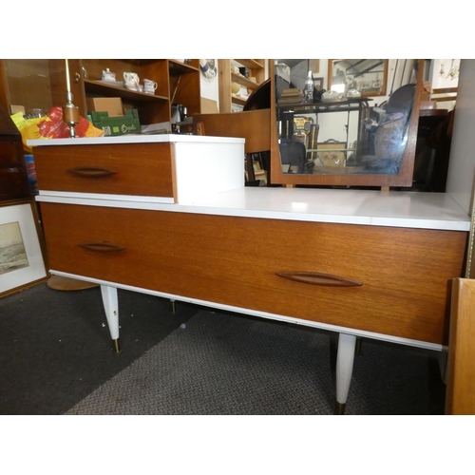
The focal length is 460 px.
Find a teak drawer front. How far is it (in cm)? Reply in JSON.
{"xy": [257, 263], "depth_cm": 119.4}
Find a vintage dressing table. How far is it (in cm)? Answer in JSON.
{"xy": [249, 241], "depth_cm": 119.0}
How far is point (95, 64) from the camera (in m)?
2.950
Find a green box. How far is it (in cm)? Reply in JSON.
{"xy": [117, 123], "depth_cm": 272.6}
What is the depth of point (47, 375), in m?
1.611
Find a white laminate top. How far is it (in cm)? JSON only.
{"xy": [306, 206], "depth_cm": 120.0}
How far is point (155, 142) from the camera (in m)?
1.275
